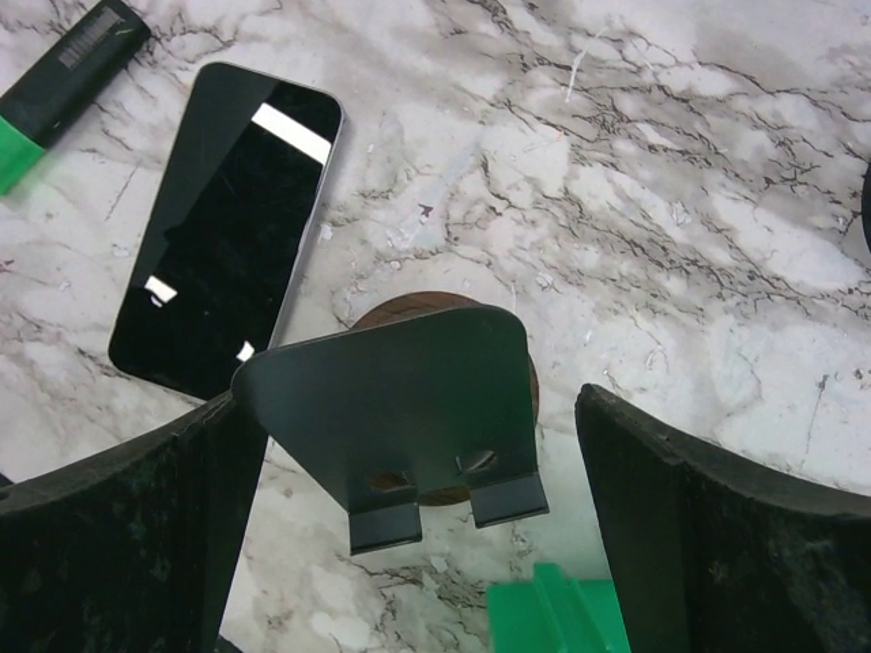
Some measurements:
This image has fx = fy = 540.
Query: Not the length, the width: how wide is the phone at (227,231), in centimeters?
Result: 7.0cm.
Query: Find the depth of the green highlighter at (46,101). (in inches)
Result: 9.1in.
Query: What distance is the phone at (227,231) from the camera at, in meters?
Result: 0.234m.
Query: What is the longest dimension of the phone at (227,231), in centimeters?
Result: 14.4cm.
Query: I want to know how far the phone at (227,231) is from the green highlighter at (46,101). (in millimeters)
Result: 98mm.
